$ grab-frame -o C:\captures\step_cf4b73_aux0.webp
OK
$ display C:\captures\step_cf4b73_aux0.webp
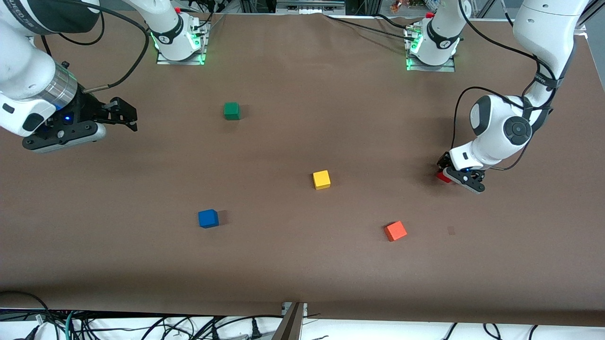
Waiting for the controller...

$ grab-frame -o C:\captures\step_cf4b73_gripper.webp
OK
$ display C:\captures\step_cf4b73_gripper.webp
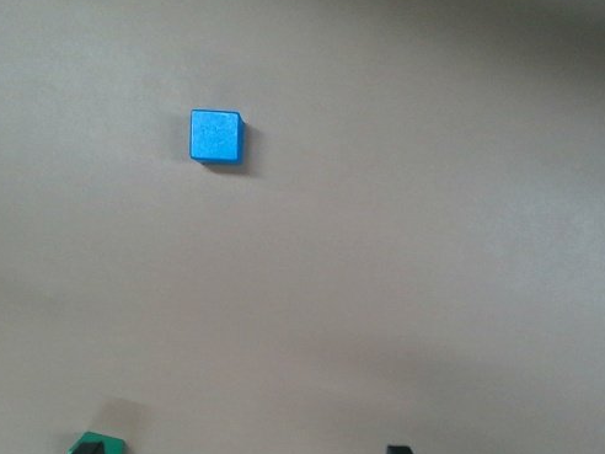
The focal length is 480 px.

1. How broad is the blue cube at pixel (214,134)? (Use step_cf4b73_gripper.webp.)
5 cm
